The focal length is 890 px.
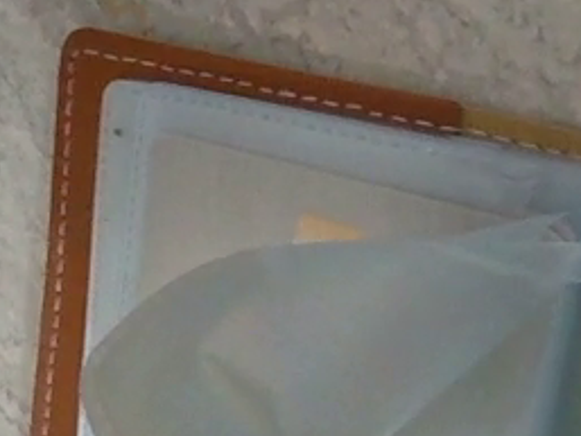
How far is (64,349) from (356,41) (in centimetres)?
7.0

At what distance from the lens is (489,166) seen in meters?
0.098

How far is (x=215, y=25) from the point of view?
118mm

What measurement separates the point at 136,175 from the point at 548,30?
0.197ft

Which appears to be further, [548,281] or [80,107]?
[80,107]

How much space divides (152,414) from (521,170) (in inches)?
1.91

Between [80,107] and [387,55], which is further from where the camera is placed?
[80,107]

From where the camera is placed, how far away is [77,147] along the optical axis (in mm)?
133

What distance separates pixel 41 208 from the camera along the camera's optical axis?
0.142 metres

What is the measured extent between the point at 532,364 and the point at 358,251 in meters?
0.024

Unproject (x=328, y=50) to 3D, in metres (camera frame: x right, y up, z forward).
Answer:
(0.005, 0.021, 0.110)

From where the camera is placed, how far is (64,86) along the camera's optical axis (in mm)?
134

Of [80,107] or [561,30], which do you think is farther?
[80,107]

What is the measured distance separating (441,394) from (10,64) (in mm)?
87

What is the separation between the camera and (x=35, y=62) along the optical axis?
13.8 cm

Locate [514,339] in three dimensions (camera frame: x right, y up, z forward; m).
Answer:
(0.024, -0.013, 0.095)

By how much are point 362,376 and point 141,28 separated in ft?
0.194

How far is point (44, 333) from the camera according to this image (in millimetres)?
145

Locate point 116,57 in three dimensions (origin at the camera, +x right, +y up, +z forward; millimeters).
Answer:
(-25, 23, 127)

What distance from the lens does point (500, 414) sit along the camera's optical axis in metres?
0.097

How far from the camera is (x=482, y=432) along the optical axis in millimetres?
98
